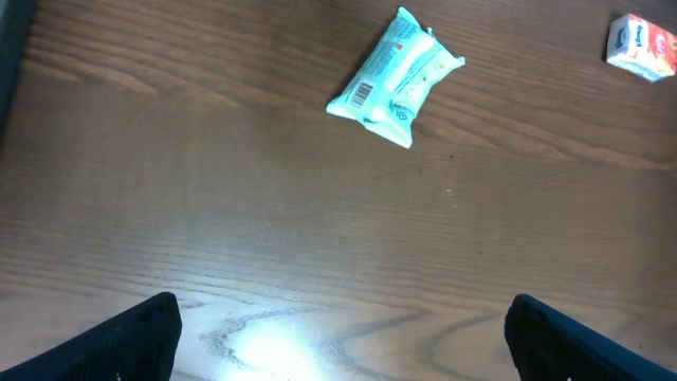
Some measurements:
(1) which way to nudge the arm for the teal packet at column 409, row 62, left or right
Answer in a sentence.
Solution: To line up with the teal packet at column 409, row 62, the gripper must shift right.
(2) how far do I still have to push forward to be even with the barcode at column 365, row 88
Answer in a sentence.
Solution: Projected onto the approach axis, the distance from the fingertips to the barcode at column 365, row 88 comes to 24.6 centimeters.
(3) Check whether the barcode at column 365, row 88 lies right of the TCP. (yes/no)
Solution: Yes.
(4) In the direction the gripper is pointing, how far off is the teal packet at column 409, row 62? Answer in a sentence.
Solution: The remaining forward travel before the fingers are even with the teal packet at column 409, row 62 is 26.8 centimeters.
